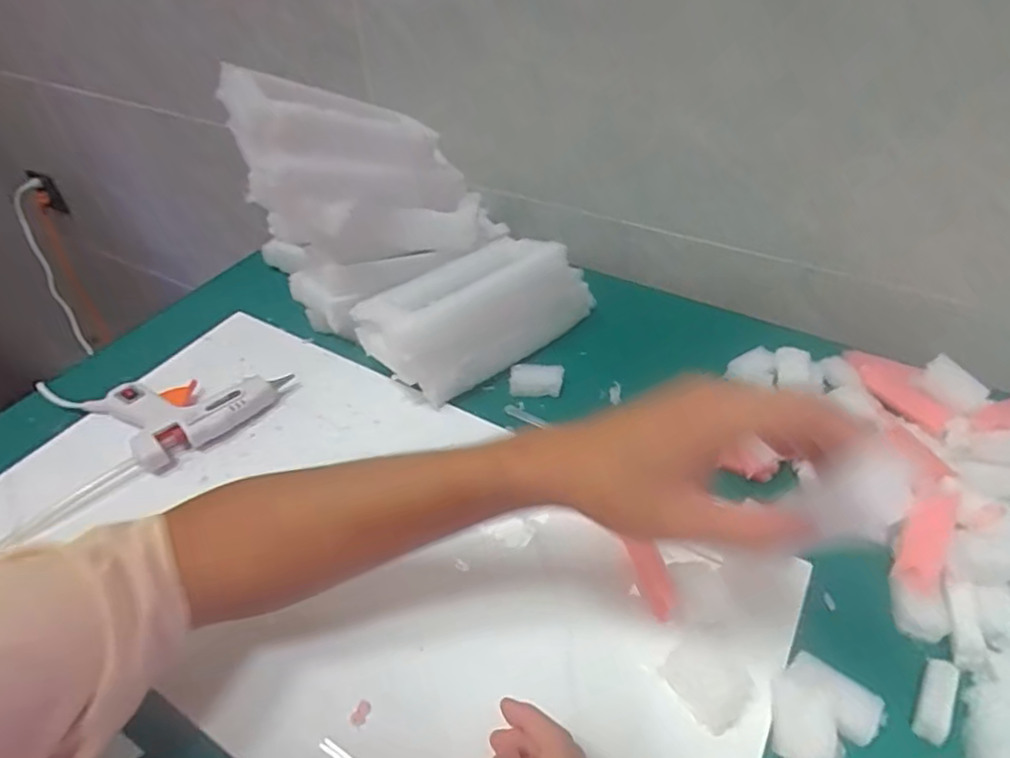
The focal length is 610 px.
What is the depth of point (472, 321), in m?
0.543
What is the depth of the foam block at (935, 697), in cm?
37.1
